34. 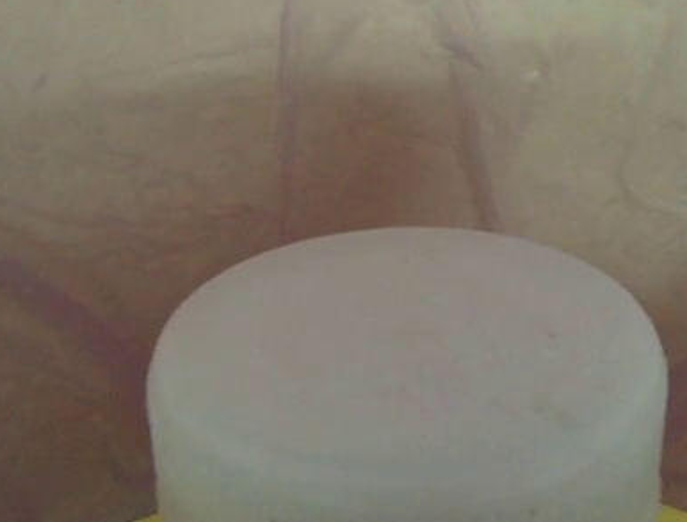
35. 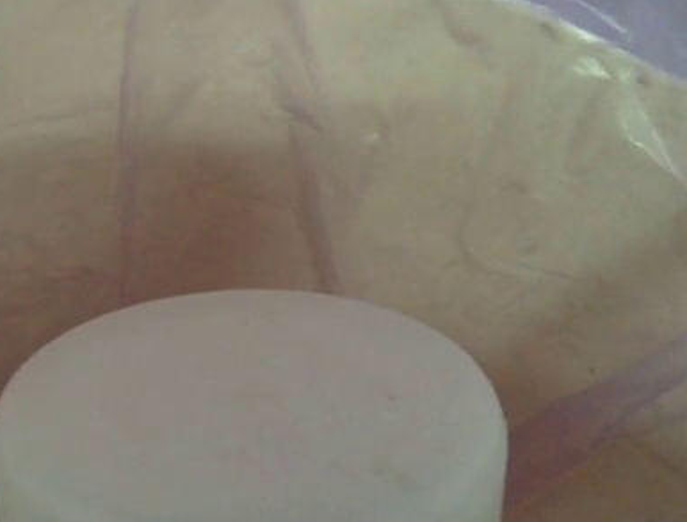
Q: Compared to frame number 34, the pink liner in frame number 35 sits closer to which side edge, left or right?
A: left
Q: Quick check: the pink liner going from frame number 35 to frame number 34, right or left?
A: right
